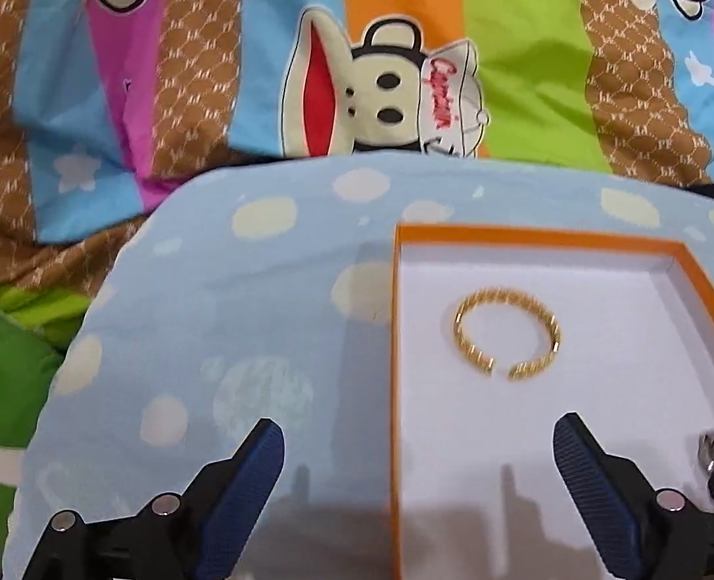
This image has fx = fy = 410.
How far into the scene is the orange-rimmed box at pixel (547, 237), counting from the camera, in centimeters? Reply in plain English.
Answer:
The z-distance from the camera to the orange-rimmed box at pixel (547, 237) is 23.1 cm.
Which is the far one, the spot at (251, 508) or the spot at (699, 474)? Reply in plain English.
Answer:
Looking at the spot at (251, 508) and the spot at (699, 474), the one further back is the spot at (699, 474).
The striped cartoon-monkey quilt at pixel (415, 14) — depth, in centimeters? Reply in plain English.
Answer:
From the lens, the striped cartoon-monkey quilt at pixel (415, 14) is about 34.7 cm away.
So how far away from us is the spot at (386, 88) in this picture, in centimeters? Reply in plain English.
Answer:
The estimated depth of the spot at (386, 88) from the camera is 35.9 cm.
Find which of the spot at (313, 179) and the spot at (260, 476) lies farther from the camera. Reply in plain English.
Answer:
Given the spot at (313, 179) and the spot at (260, 476), the farther one from the lens is the spot at (313, 179).
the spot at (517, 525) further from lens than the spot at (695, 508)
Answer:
Yes.
